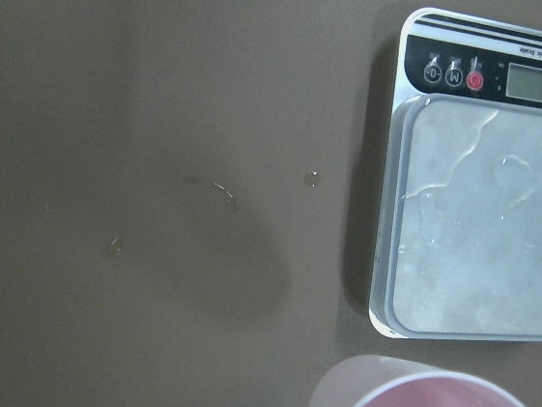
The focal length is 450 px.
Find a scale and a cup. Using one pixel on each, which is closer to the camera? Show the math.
Scale: pixel (481, 257), depth ≈ 27.3 cm
Cup: pixel (355, 400), depth ≈ 18.1 cm
Compare the depths: 18.1 < 27.3
Closer: cup
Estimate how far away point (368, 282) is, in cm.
29.9
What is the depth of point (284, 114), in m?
0.277
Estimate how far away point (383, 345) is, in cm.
30.5
